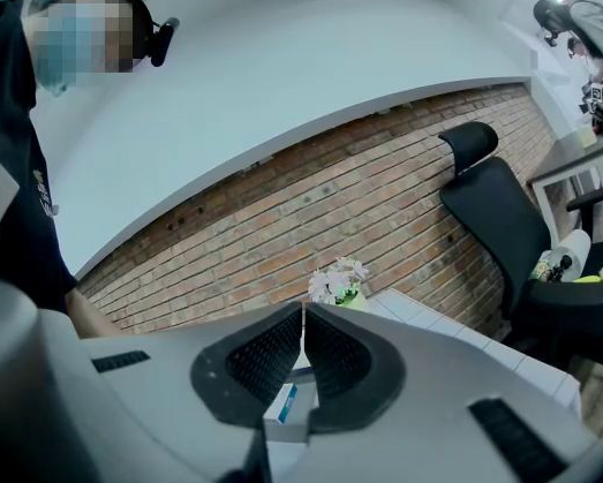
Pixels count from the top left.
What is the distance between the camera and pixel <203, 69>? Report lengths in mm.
559 millimetres.
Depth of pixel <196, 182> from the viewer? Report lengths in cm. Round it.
The camera is 59 centimetres from pixel <196, 182>.
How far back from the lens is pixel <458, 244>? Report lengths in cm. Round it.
60 centimetres from the camera.
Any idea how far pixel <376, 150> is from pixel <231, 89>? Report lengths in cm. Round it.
Estimated: 69 centimetres.
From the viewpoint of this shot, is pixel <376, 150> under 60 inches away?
Yes
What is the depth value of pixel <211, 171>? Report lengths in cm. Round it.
Around 57 centimetres.
